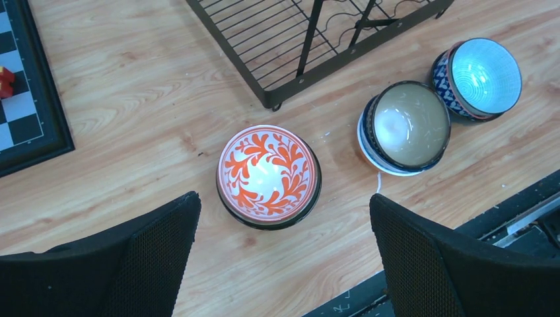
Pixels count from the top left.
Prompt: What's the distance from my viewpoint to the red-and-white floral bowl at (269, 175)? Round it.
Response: 38 centimetres

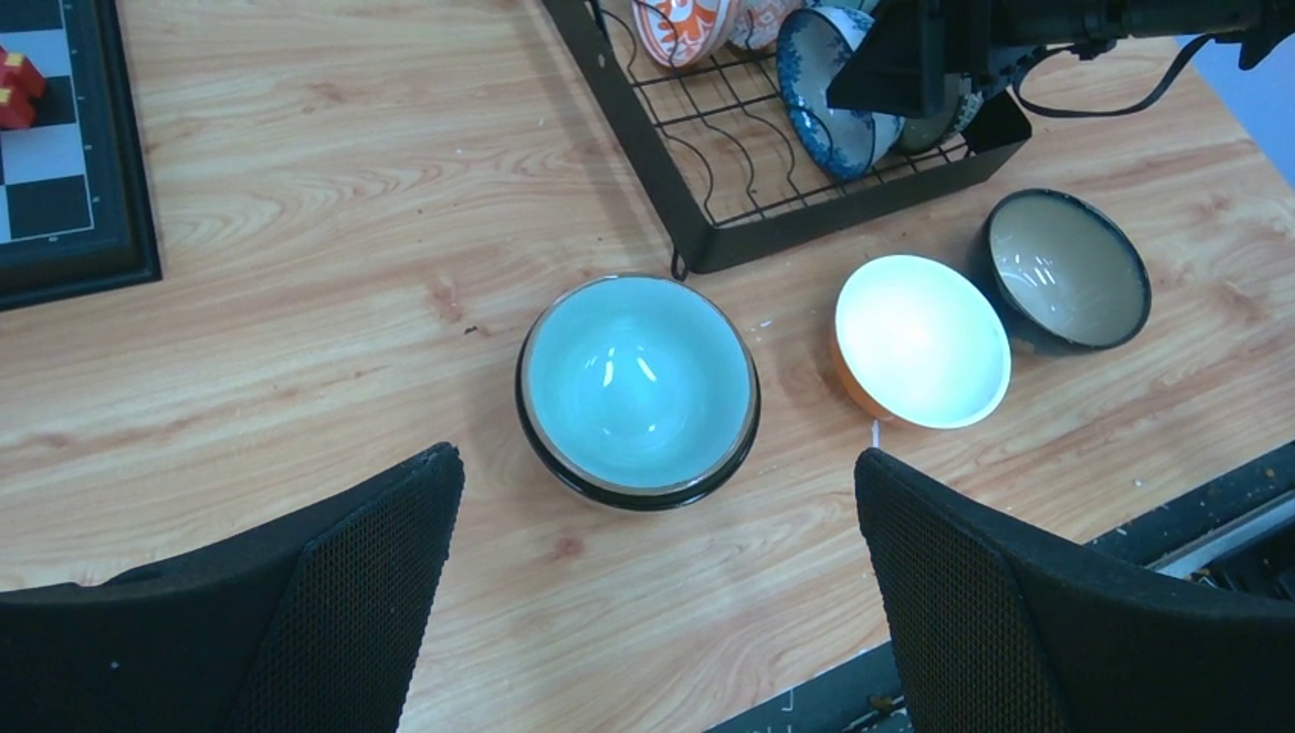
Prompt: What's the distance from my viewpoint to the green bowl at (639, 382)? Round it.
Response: 38 centimetres

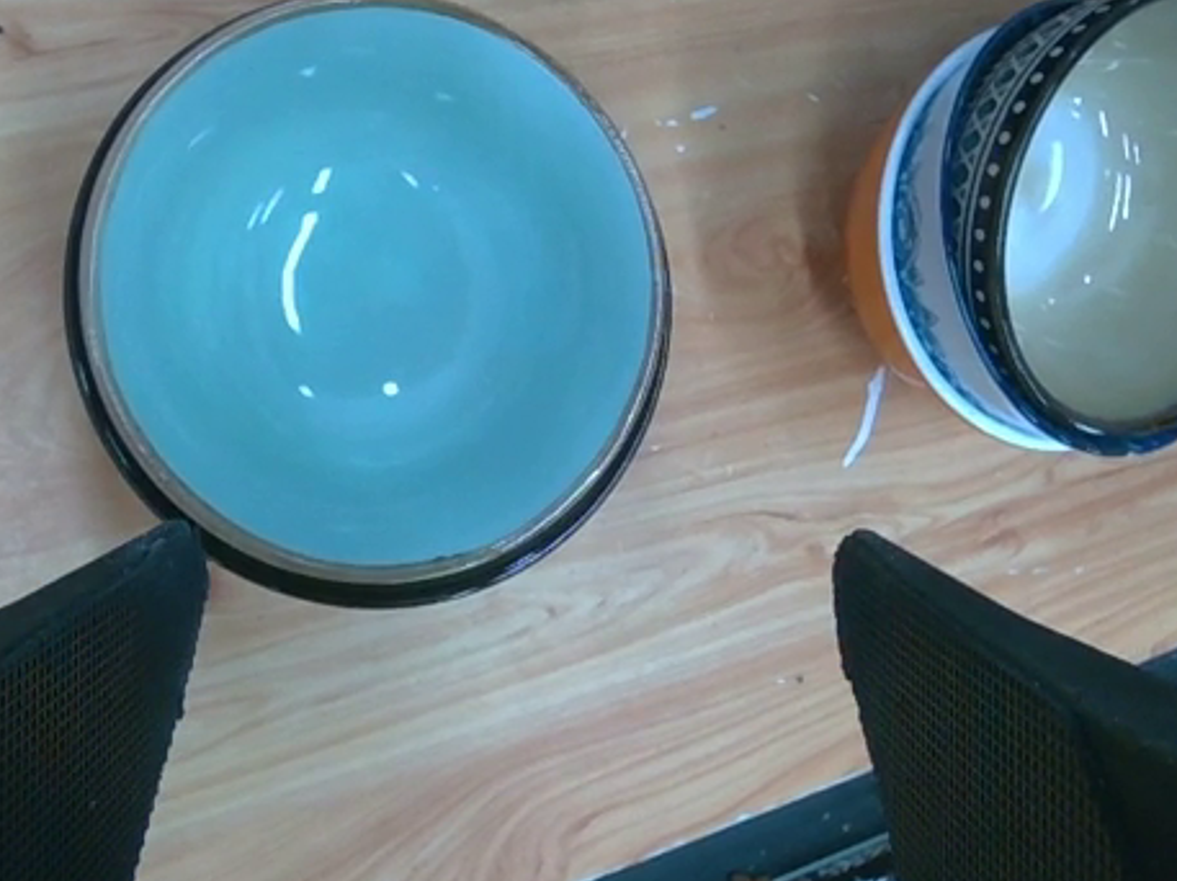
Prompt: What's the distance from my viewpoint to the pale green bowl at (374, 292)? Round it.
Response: 26 centimetres

